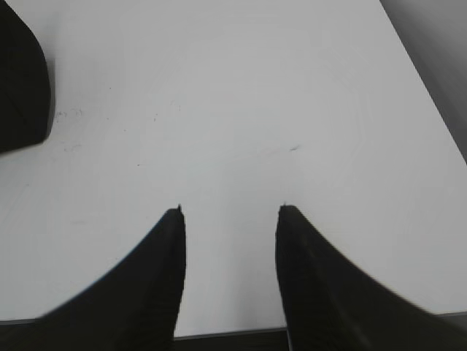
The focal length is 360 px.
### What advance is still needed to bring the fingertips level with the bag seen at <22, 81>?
About 29.8cm.

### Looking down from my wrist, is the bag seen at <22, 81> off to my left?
Yes.

